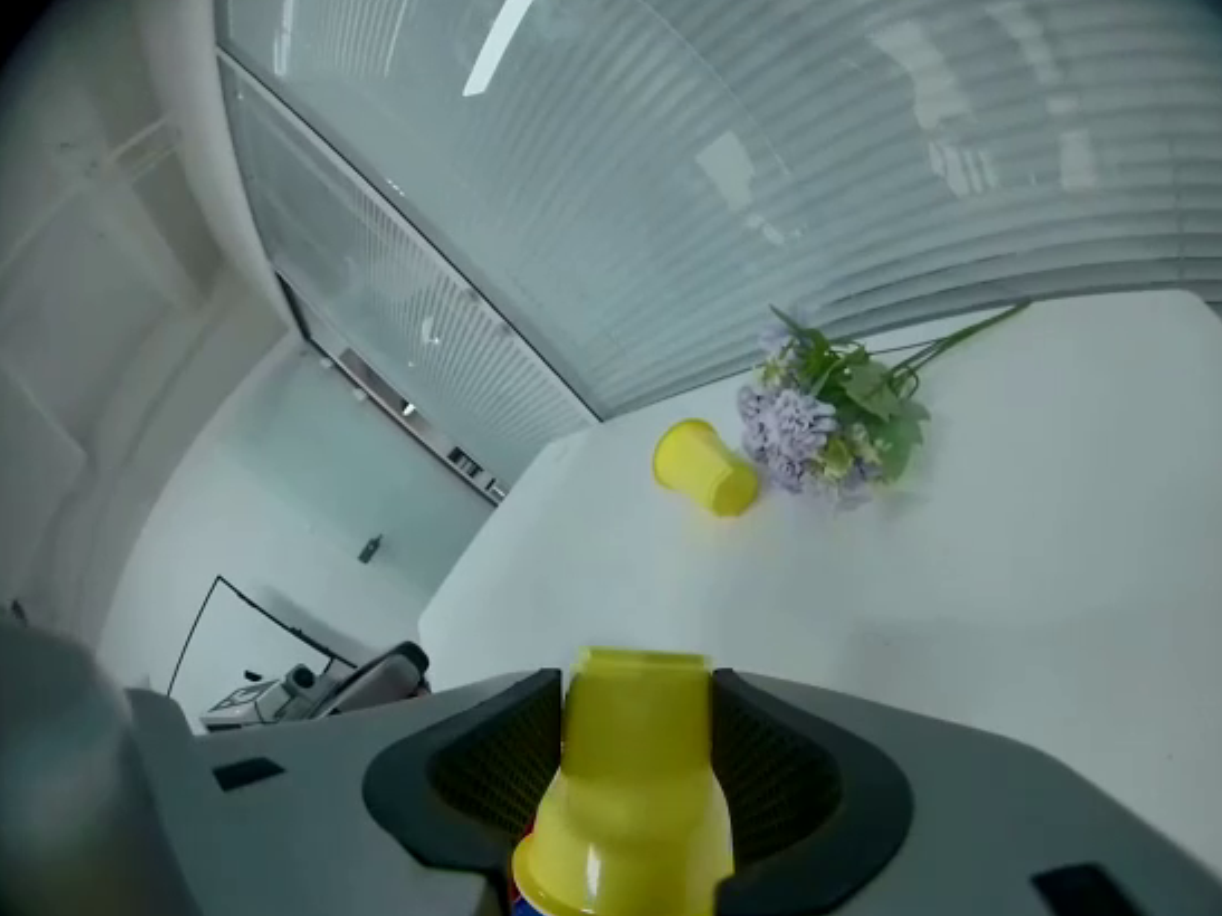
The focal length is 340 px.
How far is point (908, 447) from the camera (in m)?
0.182
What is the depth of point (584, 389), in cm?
68.6
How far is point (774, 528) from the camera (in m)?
0.247
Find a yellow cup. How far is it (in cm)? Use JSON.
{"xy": [698, 465], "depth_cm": 27.7}
